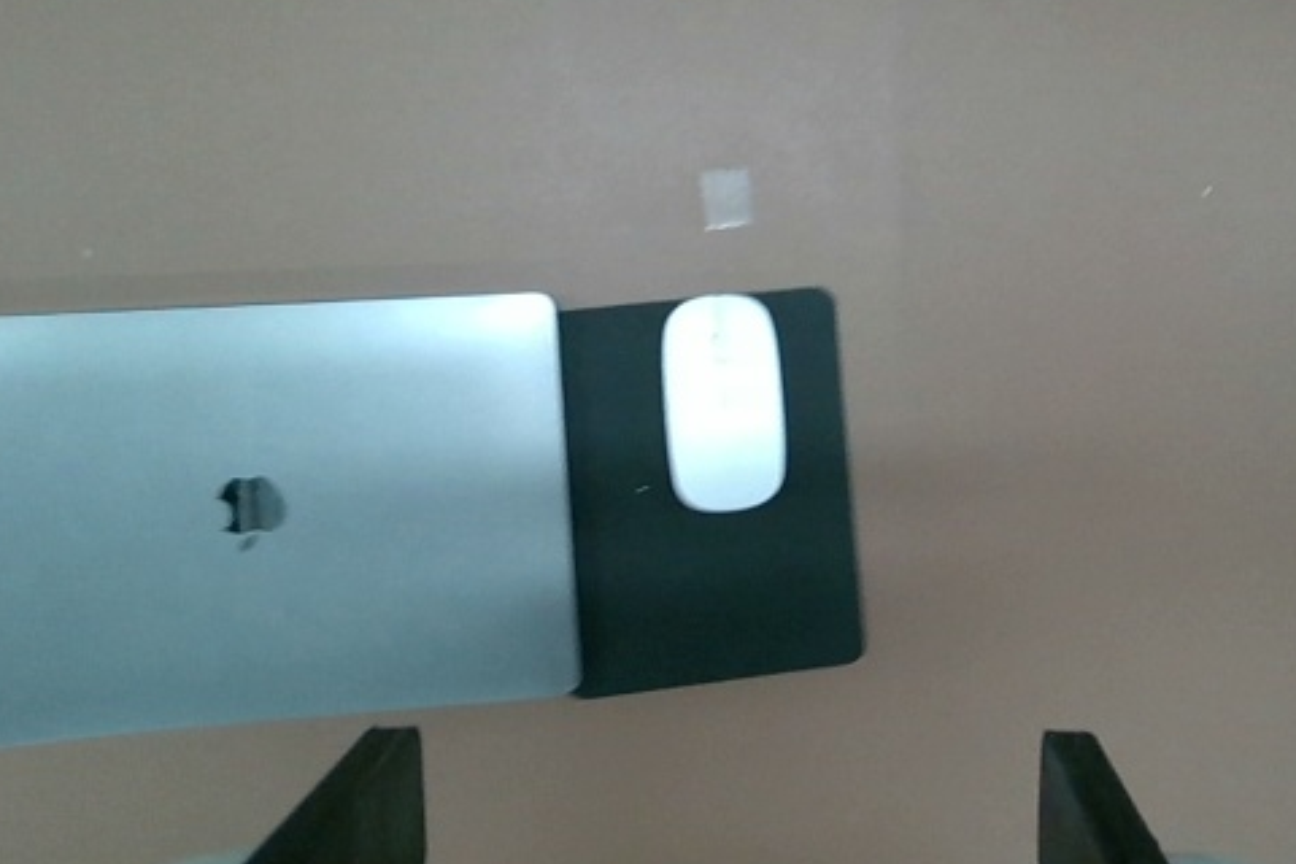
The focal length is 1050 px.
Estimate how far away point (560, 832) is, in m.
0.562
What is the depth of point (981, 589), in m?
0.581
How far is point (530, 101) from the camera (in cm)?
53.4
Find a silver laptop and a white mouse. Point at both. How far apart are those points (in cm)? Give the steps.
Silver laptop: pixel (206, 517), depth ≈ 51.5 cm
White mouse: pixel (722, 341), depth ≈ 55.2 cm
Difference across the image ≈ 26.8 cm
Depth difference = 55.2 - 51.5 = 3.7 cm
Straight-line distance = √(difference across the image² + depth difference²) = √(26.8² + 3.7²) = 27.1 cm
